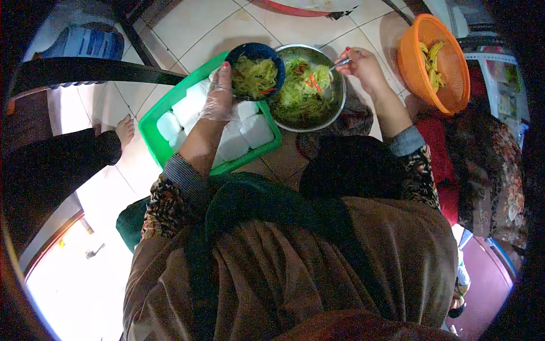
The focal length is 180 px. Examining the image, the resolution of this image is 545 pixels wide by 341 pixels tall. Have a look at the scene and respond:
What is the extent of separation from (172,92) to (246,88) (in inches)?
9.69

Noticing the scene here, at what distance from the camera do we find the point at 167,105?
46.7 centimetres

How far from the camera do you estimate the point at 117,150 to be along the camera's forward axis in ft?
1.85

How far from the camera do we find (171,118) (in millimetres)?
506

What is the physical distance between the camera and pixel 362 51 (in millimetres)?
276

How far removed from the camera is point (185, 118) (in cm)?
50.7

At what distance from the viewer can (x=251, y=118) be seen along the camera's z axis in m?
0.47

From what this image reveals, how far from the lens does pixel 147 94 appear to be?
0.53 meters

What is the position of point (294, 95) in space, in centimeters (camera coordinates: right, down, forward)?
(7.6, -21.5, 48.0)

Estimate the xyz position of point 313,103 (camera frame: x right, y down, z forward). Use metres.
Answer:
(0.137, -0.203, 0.502)

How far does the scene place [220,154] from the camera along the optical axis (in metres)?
0.51

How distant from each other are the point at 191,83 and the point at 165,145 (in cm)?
23.5

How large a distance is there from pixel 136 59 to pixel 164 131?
281 mm

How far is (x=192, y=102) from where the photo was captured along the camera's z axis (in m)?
0.48

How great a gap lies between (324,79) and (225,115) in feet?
0.76

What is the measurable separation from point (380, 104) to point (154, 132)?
65.6 centimetres

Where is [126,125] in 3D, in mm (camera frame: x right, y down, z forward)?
(-600, -185, 545)
